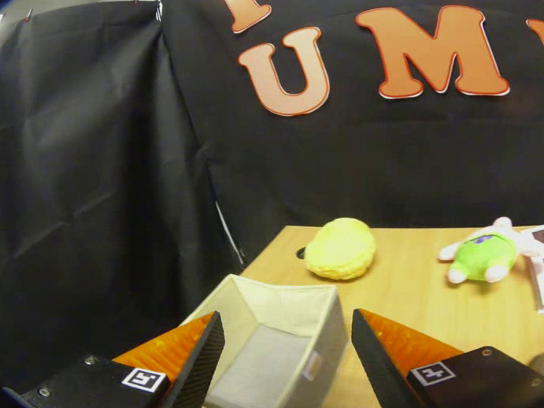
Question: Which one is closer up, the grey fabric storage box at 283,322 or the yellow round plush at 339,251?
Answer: Comparing the grey fabric storage box at 283,322 and the yellow round plush at 339,251, the smaller distance from the camera belongs to the grey fabric storage box.

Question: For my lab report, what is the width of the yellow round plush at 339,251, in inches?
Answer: Side to side, the width of the yellow round plush at 339,251 is about 5.8 inches.

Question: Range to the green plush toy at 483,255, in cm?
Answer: The distance between the lens and the green plush toy at 483,255 is 34.6 centimetres.

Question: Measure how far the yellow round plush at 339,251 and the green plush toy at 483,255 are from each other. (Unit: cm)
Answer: The Euclidean distance from the yellow round plush at 339,251 to the green plush toy at 483,255 measures 28.6 centimetres.

